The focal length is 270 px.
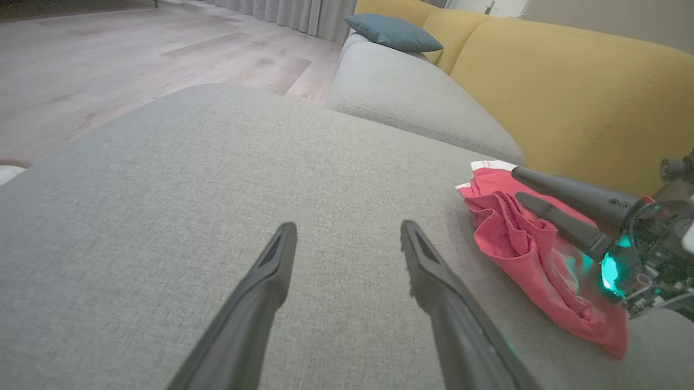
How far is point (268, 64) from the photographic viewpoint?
5.929 feet

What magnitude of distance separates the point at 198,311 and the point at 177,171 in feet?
0.448

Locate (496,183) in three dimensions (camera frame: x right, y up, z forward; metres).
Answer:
(0.147, 0.023, 0.259)

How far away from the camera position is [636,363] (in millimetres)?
211

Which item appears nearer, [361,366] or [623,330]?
[361,366]

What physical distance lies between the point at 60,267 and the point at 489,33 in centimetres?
157.7

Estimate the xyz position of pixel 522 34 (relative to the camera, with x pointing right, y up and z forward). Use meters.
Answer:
(0.661, 0.649, 0.962)

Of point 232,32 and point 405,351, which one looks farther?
point 232,32

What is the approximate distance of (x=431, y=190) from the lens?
0.311 meters

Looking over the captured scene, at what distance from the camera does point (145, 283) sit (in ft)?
0.530

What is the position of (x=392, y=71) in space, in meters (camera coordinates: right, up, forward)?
(0.155, 0.465, 0.902)

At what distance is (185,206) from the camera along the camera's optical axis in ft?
0.682

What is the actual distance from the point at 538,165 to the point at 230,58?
1811 millimetres

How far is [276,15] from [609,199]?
154.46 inches

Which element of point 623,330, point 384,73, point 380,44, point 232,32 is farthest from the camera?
point 232,32

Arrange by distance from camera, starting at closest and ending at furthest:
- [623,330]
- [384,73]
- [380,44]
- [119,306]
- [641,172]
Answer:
[119,306]
[623,330]
[641,172]
[384,73]
[380,44]

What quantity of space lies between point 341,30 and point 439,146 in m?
3.504

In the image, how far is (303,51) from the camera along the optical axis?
7.984 feet

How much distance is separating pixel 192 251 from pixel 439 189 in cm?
26.2

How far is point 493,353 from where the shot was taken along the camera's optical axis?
0.183 feet

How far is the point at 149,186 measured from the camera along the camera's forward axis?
21.5cm

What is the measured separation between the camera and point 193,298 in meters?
0.163

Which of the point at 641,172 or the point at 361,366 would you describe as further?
the point at 641,172
